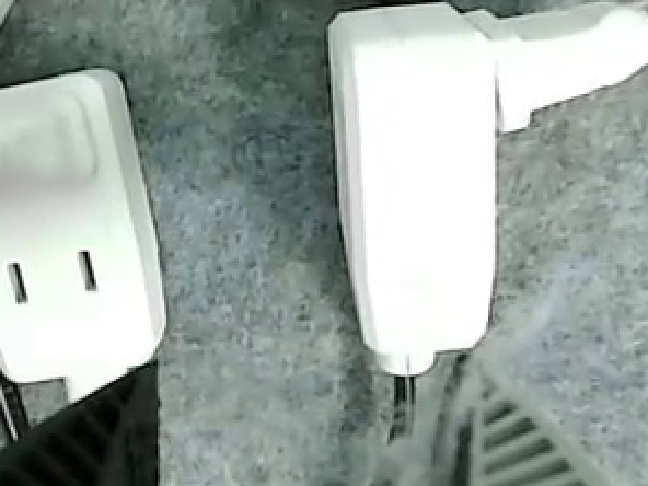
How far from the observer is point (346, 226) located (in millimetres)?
150

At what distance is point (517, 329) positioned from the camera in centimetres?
17.8

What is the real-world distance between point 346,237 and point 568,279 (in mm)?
45

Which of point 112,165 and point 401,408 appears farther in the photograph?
point 401,408

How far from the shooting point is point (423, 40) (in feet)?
0.445

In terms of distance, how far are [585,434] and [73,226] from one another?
0.320ft

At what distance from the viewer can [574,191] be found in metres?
0.172

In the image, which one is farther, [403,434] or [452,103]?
[403,434]

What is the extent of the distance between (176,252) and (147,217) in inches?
0.42

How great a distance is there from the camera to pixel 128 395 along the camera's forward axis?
0.394ft

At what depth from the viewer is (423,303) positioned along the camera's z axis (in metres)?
0.148

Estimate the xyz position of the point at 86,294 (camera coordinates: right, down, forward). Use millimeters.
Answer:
(-38, 8, 156)

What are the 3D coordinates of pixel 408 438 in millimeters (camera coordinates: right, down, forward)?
(15, 35, 178)

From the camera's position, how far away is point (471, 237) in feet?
0.474

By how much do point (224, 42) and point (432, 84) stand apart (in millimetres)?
45

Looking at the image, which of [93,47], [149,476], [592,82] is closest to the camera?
[149,476]

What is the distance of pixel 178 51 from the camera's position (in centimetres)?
16.6

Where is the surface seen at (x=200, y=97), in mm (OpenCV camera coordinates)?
(-21, -25, 168)

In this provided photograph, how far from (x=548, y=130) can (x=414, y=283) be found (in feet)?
0.136

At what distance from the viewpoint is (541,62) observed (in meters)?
0.140

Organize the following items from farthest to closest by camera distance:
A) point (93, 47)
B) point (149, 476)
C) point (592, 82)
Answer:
point (93, 47) → point (592, 82) → point (149, 476)
